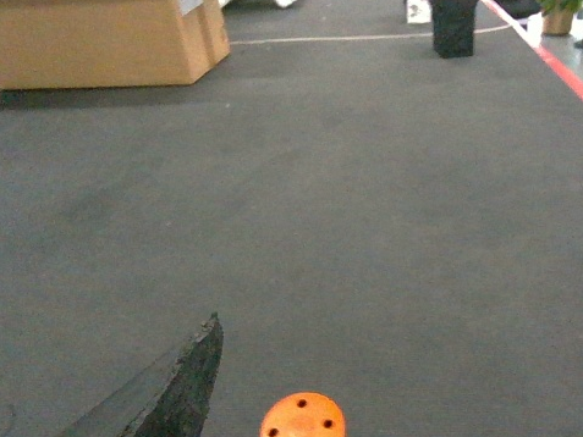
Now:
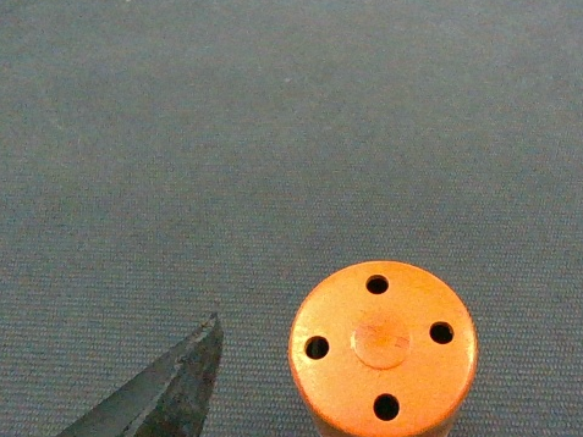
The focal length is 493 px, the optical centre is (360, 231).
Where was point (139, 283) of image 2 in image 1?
hidden
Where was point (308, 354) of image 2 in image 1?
[269, 435]
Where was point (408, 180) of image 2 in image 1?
[344, 345]
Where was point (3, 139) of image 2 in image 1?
[88, 327]
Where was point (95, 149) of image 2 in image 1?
[148, 332]
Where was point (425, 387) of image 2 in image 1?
out of view
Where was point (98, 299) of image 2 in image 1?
hidden
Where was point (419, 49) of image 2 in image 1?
[358, 255]
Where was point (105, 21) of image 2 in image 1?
[152, 240]
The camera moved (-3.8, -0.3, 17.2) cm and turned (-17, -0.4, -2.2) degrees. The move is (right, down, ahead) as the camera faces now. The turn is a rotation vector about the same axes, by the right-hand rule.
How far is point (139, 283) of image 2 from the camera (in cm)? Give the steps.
Match in image 1: hidden, so can't triangulate
Depth by eye ≈ 22.4 cm
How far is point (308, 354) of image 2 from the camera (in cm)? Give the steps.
Match in image 1: (269, 435)
Lens distortion: small
Without the rotation = (269, 435) rotated by (17, 0.4, 2.2) degrees = (274, 275)
Disparity in y = 275 - 354 = -79 px
Pixels from centre = 275 - 231 = 44 px
Depth = (focal length · move down - pixels from centre · move ahead) / disparity = (493 · (-0.3) - 44 · 17.2) / (-79) = (-147.9 - 756.8) / (-79) = -904.7 / (-79) = 11.5 cm
